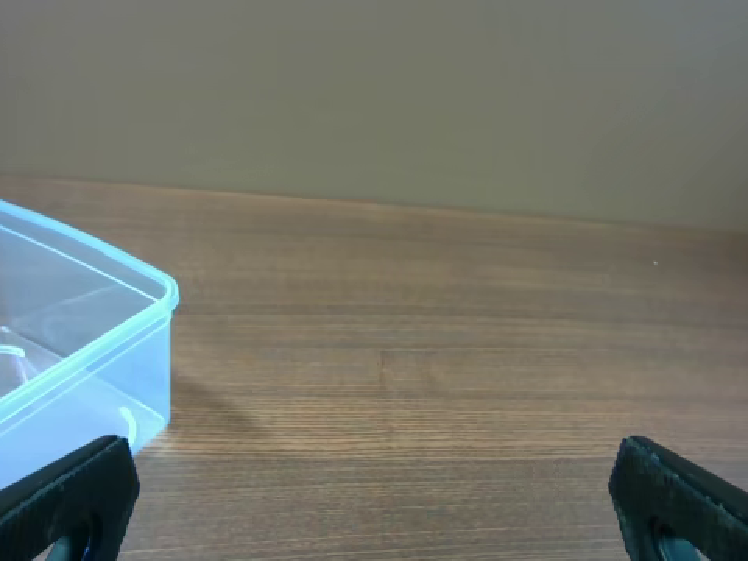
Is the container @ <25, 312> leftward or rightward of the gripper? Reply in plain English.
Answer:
To bring the tool in line with the container @ <25, 312>, nudge it left.
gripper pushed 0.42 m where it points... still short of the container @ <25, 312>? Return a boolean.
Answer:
False
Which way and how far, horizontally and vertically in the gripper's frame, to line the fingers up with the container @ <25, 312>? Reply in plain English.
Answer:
To line the gripper up with the container @ <25, 312> in its own frame, it should move 0.238 m to the left and 0.096 m down.
